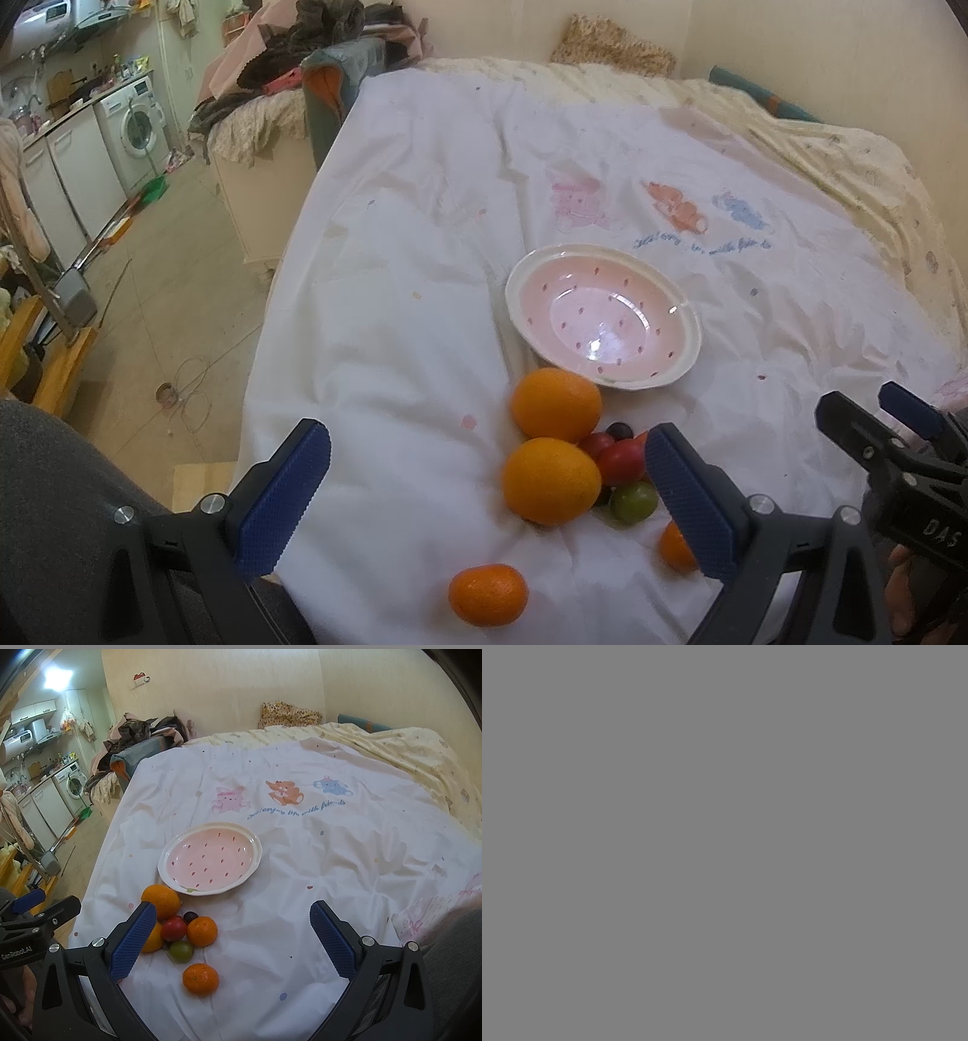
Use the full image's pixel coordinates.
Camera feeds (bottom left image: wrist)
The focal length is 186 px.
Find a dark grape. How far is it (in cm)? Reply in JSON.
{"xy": [190, 916], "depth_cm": 26.2}
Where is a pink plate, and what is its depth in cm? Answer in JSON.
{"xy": [181, 848], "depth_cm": 38.9}
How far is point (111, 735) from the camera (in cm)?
84.5
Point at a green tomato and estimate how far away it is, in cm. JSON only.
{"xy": [181, 951], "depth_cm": 21.0}
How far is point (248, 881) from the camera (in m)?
0.307
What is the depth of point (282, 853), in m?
0.332
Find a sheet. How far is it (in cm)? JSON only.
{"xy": [316, 860], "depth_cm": 32.2}
